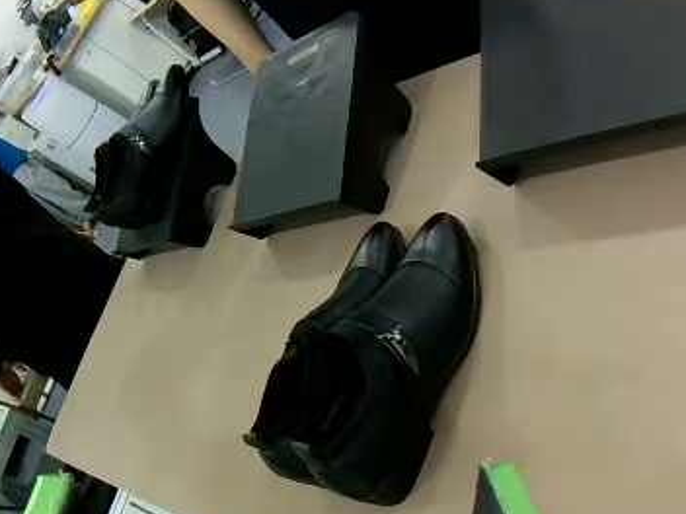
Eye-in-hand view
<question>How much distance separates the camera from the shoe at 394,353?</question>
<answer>about 55.1 cm</answer>
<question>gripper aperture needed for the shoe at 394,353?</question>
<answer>about 11.4 cm</answer>
